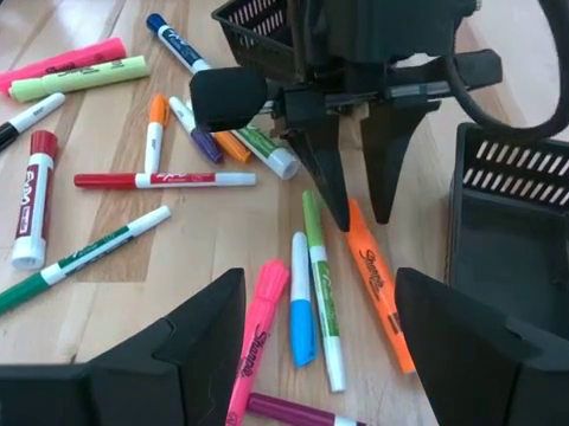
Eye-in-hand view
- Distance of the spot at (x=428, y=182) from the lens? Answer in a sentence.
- The distance between the lens and the spot at (x=428, y=182) is 11.8 inches.
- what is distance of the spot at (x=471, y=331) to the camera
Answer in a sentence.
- The spot at (x=471, y=331) is at a depth of 2.8 inches.
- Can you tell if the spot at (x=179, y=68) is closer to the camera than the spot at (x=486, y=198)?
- No.
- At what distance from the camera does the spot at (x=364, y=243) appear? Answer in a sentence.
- The scene depth at the spot at (x=364, y=243) is 9.9 inches.
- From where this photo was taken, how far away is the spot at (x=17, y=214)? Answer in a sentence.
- In camera coordinates, the spot at (x=17, y=214) has a depth of 11.0 inches.
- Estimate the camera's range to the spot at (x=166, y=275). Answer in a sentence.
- The spot at (x=166, y=275) sits 10.0 inches from the camera.
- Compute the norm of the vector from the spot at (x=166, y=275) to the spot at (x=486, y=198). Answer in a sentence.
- Measured point to point, the spot at (x=166, y=275) and the spot at (x=486, y=198) are 9.4 inches apart.
